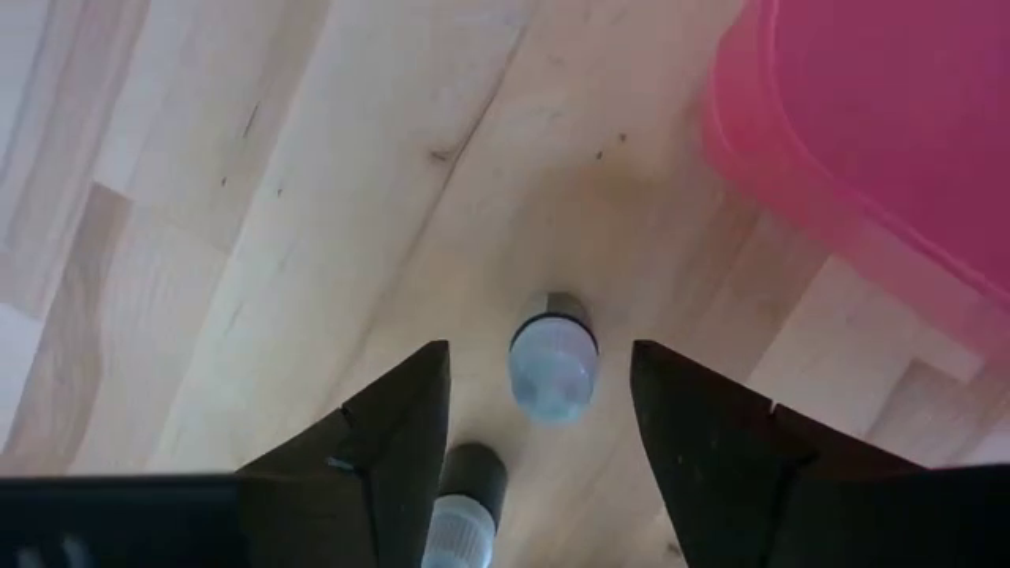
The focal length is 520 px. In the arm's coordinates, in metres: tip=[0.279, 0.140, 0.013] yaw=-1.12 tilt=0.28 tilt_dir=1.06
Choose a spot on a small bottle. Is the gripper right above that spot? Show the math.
Small bottle: at (553, 352)
Spot straight below the gripper: (552, 368)
Gap right in the image ≈ 0.000 m
Gap up in the image ≈ 0.008 m
Image right, in the arm's axes = (cos(yaw), sin(yaw)) = (cos(-1.12), sin(-1.12)) = (0.436, -0.900)
Image up, in the arm's axes = (-sin(yaw), cos(yaw)) = (0.900, 0.436)
Move = gap right * image right + gap up * image up = 0.000 * (0.436, -0.900) + 0.008 * (0.900, 0.436) = (0.007, 0.003) m
Goal = tip + move = (0.279, 0.140) + (0.007, 0.003) = (0.286, 0.143) m
Length of the move = sqrt(0.007^2 + 0.003^2) = 0.008 m
Lined up (within 0.02 m)? 0.008 < 0.02, so yes
